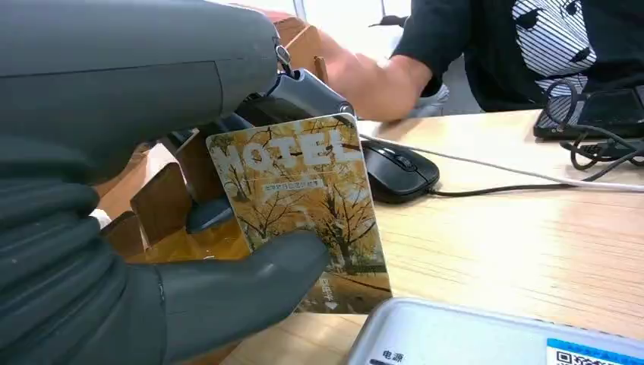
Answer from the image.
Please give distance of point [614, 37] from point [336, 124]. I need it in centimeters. 62.2 centimeters
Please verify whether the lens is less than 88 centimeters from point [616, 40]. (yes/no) Yes
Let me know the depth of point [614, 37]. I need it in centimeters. 49.0 centimeters
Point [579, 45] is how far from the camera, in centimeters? 50.0 centimeters
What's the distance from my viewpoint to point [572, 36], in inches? 19.6 inches
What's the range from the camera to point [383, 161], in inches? 9.6 inches
